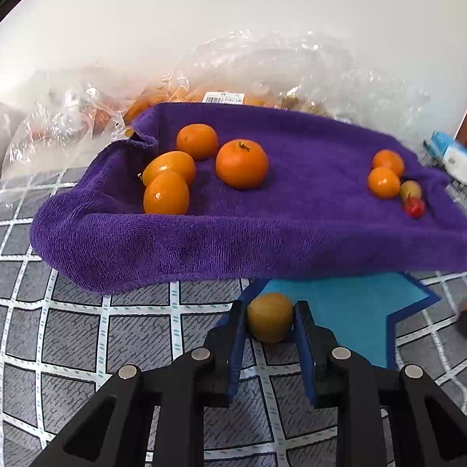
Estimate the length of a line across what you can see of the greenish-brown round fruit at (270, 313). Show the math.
True size ≈ 2.6 cm
Endpoints: (270, 292), (270, 343)
Size in the image = 343 − 292 = 51 px
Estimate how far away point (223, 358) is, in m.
0.077
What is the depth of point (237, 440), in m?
0.082
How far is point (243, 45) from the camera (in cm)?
26.1
